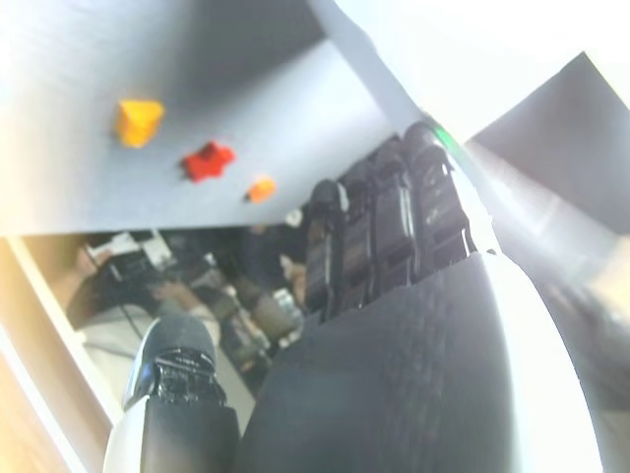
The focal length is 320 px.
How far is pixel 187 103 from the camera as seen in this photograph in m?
0.298

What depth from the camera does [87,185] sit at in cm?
31.4

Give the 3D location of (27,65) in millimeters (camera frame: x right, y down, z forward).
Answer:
(-186, -112, 188)

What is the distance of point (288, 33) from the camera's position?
11.56 inches

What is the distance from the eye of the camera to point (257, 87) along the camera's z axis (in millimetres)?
335

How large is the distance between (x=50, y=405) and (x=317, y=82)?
0.560m

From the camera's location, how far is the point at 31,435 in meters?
0.406

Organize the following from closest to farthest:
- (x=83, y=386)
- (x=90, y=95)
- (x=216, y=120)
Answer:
1. (x=90, y=95)
2. (x=216, y=120)
3. (x=83, y=386)

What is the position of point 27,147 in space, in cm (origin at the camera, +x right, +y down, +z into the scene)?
(-23.2, -7.8, 23.6)

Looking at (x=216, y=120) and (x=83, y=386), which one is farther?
(x=83, y=386)

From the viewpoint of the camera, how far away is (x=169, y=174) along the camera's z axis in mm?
382

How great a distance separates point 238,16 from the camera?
0.247m

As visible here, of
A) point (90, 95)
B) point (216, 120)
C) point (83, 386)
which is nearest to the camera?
point (90, 95)

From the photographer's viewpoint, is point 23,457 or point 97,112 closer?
point 97,112

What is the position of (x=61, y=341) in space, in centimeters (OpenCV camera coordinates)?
(-42.2, 13.8, 48.9)

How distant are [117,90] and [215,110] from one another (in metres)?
0.100

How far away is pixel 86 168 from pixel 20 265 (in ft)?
1.176

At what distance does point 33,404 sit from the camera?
42.4 cm

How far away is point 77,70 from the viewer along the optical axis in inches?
8.28

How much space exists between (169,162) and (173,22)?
0.550ft

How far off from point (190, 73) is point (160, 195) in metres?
0.188

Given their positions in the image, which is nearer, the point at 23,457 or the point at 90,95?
the point at 90,95

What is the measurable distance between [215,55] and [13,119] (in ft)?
0.489
